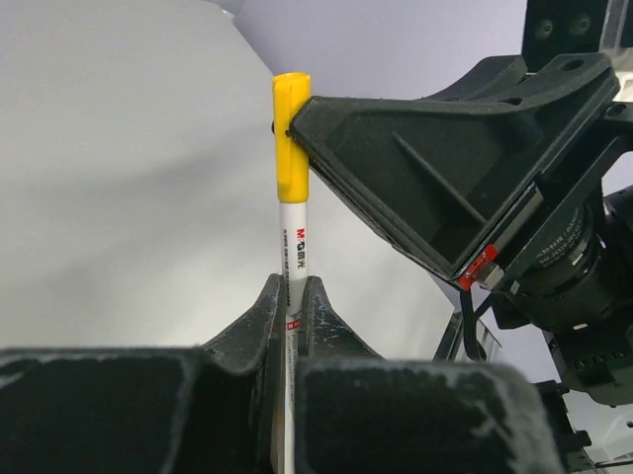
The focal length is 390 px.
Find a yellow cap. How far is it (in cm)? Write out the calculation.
Position in the image: (291, 88)
Endpoints: (291, 73), (291, 202)
Span in the image = 202 - 73 = 129 px
True span ≈ 4.0 cm
Depth = focal length · true span / span in the image = 390 · 4.0 / 129 = 12.1 cm
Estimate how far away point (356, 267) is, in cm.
54.6
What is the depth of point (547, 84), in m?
0.141
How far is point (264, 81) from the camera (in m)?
0.665
